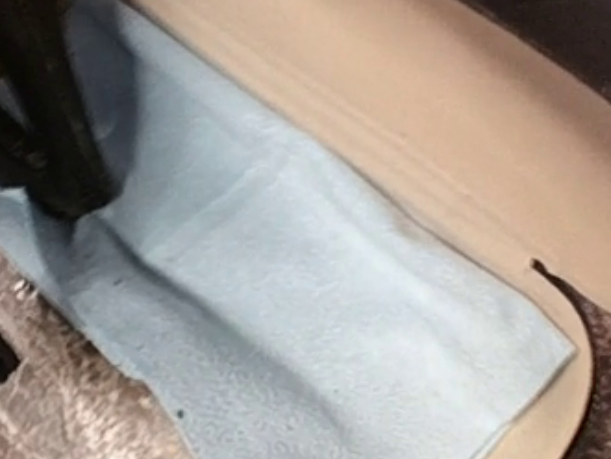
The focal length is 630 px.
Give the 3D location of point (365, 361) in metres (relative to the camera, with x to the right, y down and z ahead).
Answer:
(0.011, 0.024, 0.116)

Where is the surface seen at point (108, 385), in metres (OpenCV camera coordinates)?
(-0.042, 0.033, 0.128)

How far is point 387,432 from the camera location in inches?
4.37

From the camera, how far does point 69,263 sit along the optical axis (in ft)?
0.416

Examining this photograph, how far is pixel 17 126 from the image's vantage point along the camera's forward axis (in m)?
0.122

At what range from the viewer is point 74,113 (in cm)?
11.0

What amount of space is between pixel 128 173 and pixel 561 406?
101mm

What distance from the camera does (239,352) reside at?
11.9 cm

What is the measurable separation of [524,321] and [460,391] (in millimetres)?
18

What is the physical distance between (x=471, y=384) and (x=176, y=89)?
89 millimetres

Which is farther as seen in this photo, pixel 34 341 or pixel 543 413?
pixel 34 341

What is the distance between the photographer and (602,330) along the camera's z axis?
11.8cm

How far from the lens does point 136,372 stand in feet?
0.397

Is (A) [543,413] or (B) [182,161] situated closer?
(A) [543,413]

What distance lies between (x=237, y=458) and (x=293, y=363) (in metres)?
0.020

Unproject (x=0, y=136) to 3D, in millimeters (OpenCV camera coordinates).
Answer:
(-62, -20, 119)

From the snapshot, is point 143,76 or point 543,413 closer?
point 543,413

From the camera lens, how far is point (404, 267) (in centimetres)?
11.9

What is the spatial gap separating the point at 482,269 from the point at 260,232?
44 mm

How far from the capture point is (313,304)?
0.396 ft
